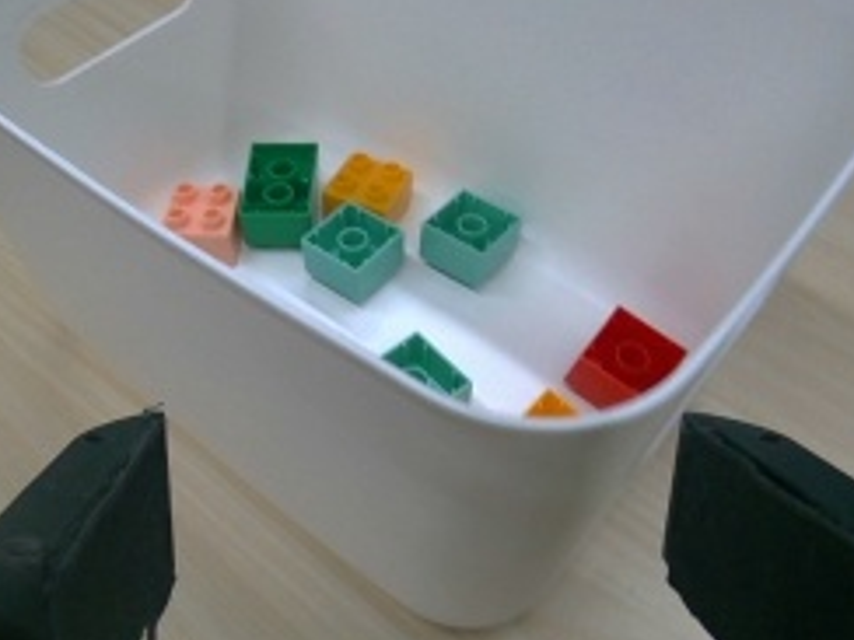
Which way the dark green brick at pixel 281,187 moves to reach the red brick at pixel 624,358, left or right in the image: right.
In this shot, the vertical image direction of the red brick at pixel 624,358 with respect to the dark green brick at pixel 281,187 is down.
